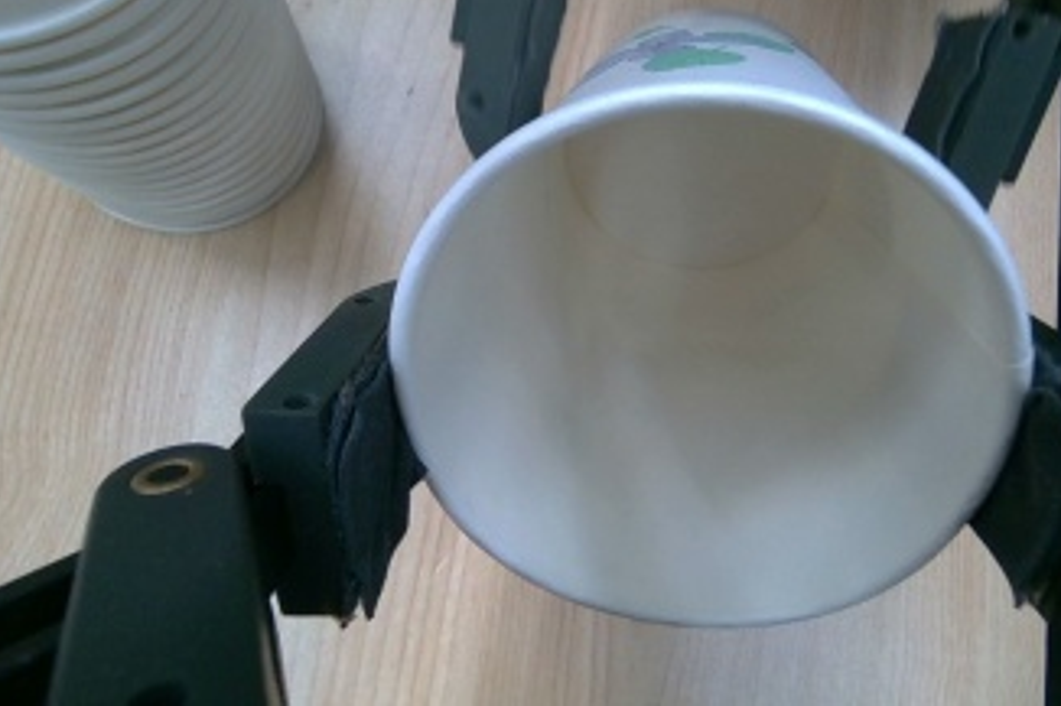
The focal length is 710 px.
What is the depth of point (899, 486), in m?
0.089
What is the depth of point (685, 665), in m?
0.195
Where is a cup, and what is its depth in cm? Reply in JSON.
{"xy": [711, 330], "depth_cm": 13.8}
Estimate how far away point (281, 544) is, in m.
0.071
